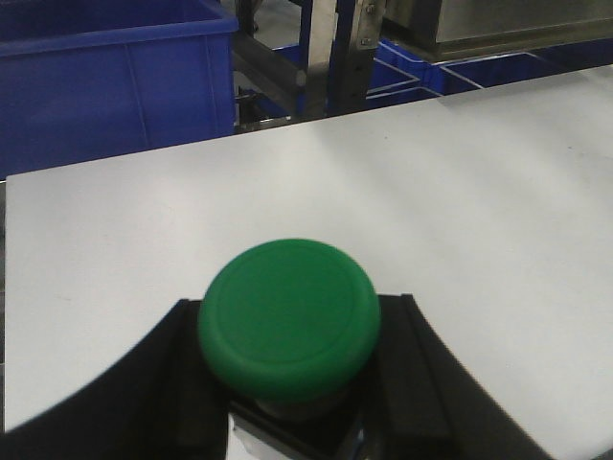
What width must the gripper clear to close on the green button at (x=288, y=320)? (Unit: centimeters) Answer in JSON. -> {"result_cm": 3.7}
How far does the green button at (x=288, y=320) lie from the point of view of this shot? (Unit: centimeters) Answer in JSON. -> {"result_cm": 9.4}
